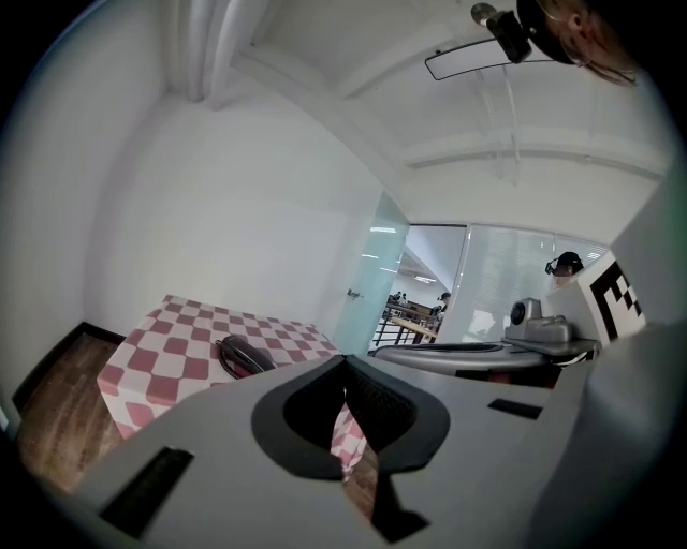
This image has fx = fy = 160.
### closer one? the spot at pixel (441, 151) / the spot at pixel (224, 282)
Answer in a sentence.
The spot at pixel (224, 282) is nearer the lens.

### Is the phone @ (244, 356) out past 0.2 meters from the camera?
Yes.

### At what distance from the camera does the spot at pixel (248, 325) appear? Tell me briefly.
0.66 meters from the camera.

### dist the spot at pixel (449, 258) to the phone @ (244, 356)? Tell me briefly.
Roughly 2.83 meters.

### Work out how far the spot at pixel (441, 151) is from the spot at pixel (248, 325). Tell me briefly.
Roughly 3.14 meters in a straight line.

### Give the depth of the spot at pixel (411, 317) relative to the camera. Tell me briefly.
Approximately 3.11 meters.

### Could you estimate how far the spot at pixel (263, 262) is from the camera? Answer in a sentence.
The depth is 1.30 meters.

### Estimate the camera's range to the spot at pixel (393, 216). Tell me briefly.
Estimated at 2.17 meters.

